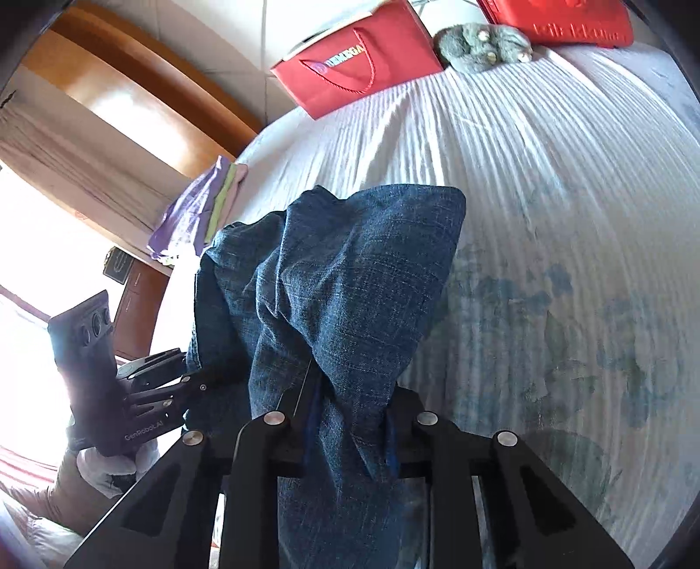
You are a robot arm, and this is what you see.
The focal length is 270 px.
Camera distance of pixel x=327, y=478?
9.1 centimeters
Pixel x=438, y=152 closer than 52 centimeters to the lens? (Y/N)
Y
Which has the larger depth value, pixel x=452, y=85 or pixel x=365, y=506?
Pixel x=452, y=85
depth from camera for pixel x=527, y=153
17.1 centimeters
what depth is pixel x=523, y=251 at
15.1 centimeters
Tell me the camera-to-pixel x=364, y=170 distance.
28.1 centimeters
